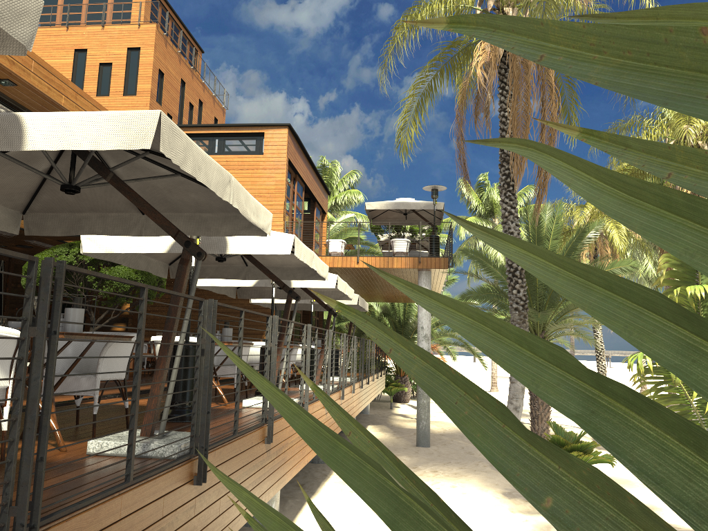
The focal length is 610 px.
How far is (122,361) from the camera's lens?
4866 millimetres

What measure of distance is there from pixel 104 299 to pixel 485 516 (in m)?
12.5

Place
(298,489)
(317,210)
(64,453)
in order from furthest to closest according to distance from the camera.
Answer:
(317,210) → (298,489) → (64,453)

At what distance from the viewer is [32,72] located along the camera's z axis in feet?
18.2

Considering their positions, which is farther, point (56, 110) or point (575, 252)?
point (575, 252)

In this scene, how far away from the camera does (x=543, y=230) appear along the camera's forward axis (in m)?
14.3

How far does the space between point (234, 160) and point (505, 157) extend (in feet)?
26.1

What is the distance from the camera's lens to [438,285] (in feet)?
69.1

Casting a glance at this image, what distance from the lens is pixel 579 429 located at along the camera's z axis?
22.6 metres

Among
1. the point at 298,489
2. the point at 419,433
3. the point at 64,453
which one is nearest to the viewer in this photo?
the point at 64,453

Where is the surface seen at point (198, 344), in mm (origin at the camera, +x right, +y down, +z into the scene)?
(-991, 578, 3897)

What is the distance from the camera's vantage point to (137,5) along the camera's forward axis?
29466mm

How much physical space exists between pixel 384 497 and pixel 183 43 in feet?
123

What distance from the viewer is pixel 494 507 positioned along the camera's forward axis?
9978mm

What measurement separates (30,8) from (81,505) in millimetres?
1942

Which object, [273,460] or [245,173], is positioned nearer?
[273,460]

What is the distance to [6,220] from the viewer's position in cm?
550

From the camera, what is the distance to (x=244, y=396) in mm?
8756

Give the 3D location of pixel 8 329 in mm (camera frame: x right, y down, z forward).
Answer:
(-1956, 429, 3472)

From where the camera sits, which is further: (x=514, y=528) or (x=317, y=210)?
(x=317, y=210)

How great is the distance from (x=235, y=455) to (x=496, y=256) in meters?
39.8

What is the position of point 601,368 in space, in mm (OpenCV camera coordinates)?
(8878, 4108, 22019)

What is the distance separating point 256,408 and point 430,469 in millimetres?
7236
